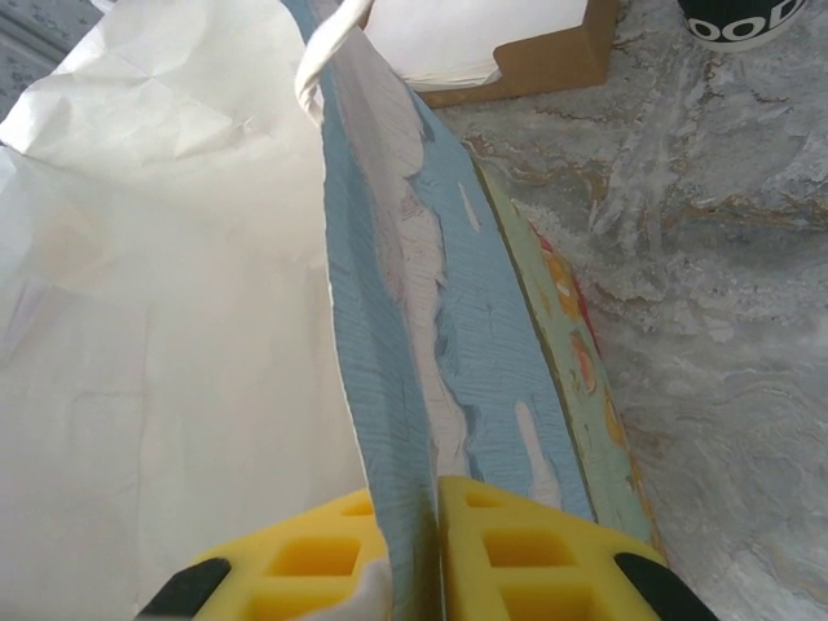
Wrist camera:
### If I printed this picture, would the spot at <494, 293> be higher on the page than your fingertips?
Yes.

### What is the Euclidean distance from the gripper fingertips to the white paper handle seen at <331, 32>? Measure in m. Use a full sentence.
Measured from the fingertips, the white paper handle seen at <331, 32> is 0.084 metres away.

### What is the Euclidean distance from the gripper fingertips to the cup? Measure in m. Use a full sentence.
Measured from the fingertips, the cup is 0.321 metres away.

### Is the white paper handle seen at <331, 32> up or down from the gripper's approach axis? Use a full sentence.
In gripper coordinates, pointing straight at the white paper handle seen at <331, 32> requires the gripper to move up.

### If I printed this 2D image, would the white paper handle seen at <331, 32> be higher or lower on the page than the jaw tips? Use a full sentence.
In the 2D image, the white paper handle seen at <331, 32> appears higher than the jaw tips.

